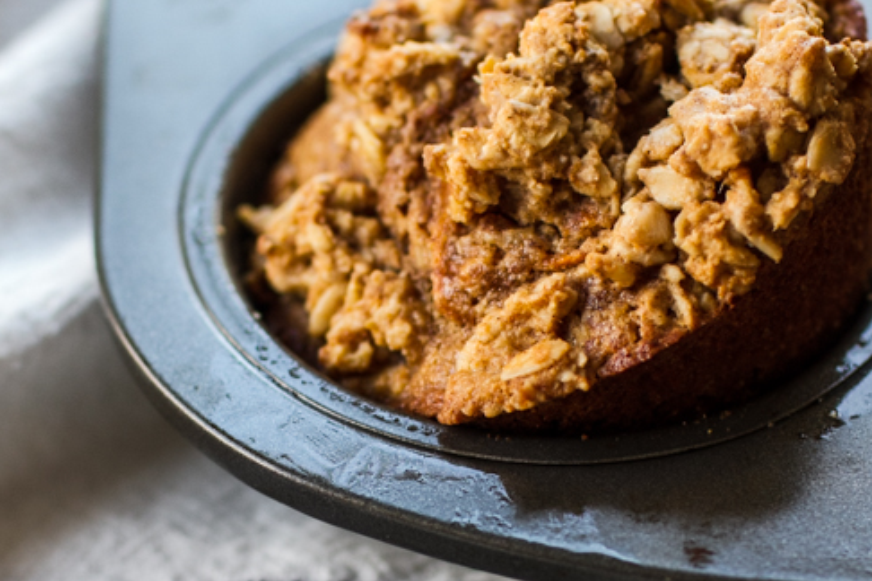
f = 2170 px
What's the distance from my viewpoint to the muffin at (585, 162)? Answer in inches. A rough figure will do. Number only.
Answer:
8
